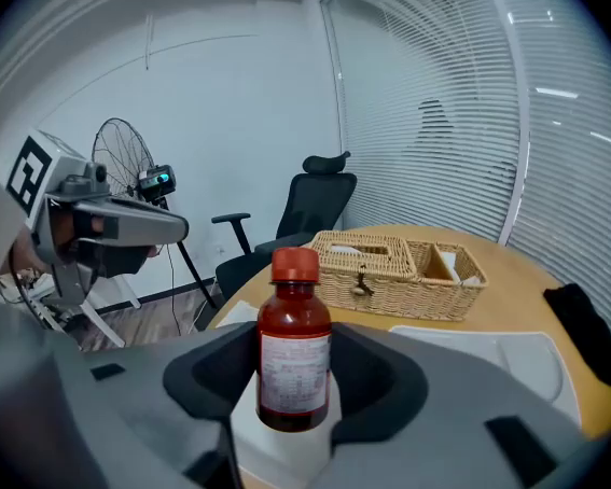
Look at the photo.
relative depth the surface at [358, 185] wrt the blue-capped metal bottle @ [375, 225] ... Not in the image.
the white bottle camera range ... Can't see any white bottle.
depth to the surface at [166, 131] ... 78.4 cm.
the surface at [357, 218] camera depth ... 119.7 cm.
